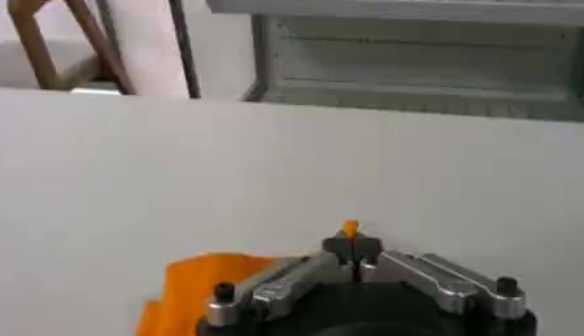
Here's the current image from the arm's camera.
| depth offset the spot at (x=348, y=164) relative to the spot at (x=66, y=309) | 0.07 metres |
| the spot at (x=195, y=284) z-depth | 0.21 metres |
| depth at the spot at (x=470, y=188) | 0.25 metres |
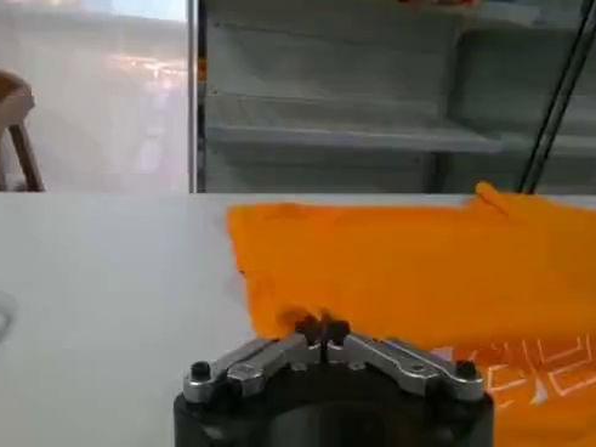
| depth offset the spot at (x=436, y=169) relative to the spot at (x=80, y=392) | 1.37 metres |
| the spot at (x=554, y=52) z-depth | 1.09 metres |
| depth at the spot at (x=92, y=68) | 1.37 metres |
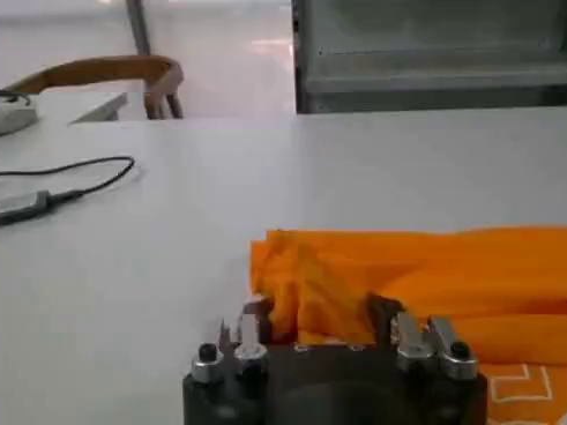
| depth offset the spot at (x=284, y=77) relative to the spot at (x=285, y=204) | 1.30 metres |
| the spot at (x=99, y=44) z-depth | 1.69 metres |
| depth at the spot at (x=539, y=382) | 0.18 metres |
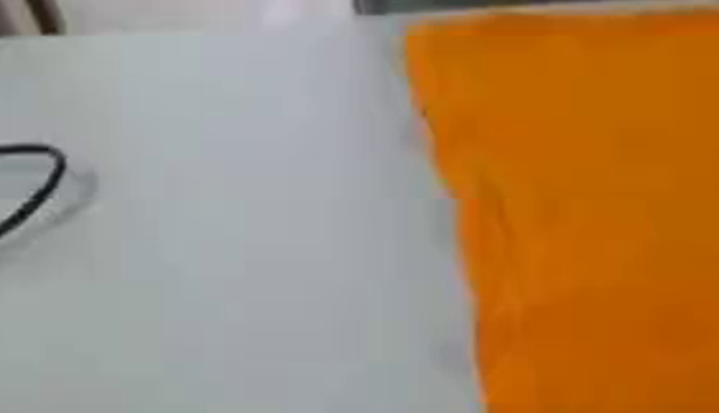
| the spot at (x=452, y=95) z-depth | 0.46 metres |
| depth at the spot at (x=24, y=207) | 0.38 metres |
